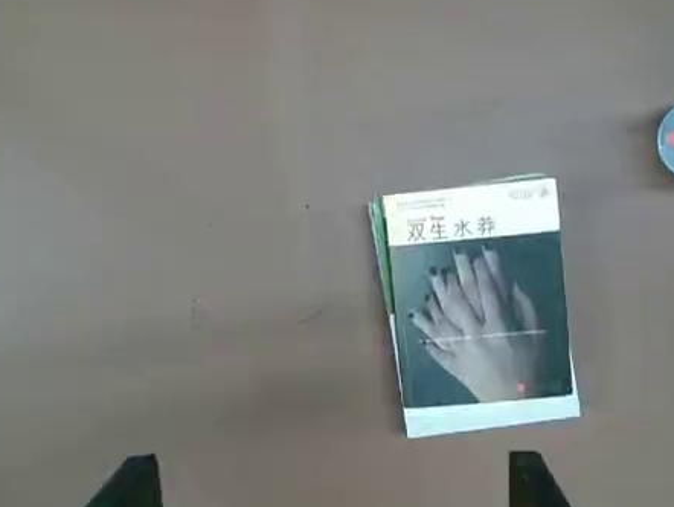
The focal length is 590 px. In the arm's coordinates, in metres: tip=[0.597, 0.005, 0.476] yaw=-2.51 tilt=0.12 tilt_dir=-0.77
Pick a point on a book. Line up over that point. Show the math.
Book: at (470, 260)
Spot straight below the gripper: (375, 299)
Gap right in the picture ≈ 0.094 m
Gap up in the picture ≈ 0.042 m
Picture right, in the arm's axes = (cos(yaw), sin(yaw)) = (cos(-2.51), sin(-2.51)) = (-0.807, -0.590)
Picture up, in the arm's axes = (-sin(yaw), cos(yaw)) = (0.590, -0.807)
Move = gap right * picture right + gap up * picture up = 0.094 * (-0.807, -0.590) + 0.042 * (0.590, -0.807) = (-0.051, -0.089) m
Target = tip + move = (0.597, 0.005) + (-0.051, -0.089) = (0.546, -0.084) m
Length of the move = sqrt((-0.051)^2 + (-0.089)^2) = 0.103 m
Lined up already (within 0.02 m)? 0.103 >= 0.02, so no
